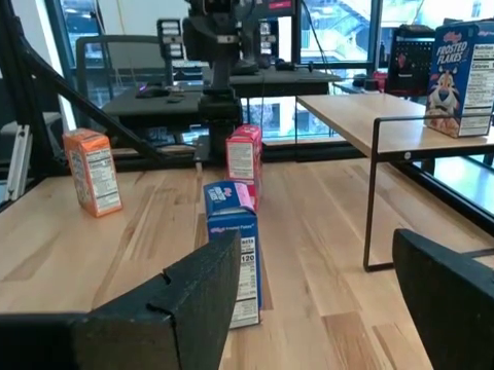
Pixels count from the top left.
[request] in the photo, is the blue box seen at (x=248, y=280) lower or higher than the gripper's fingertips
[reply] Lower
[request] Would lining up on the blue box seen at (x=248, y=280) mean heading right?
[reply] No
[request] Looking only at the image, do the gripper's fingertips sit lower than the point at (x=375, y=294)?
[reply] No
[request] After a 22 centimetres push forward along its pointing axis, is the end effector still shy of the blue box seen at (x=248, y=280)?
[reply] No
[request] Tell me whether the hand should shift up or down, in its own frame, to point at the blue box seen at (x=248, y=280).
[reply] Down
